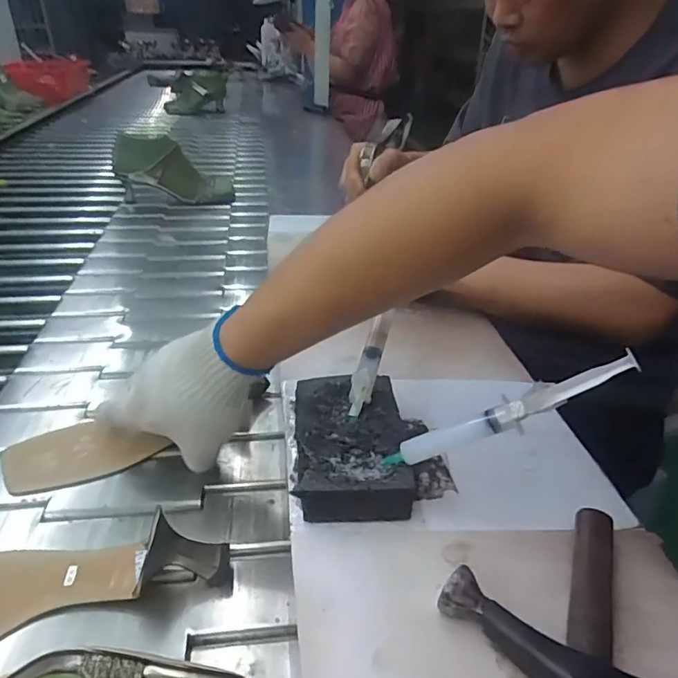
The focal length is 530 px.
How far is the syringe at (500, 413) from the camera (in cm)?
33.9
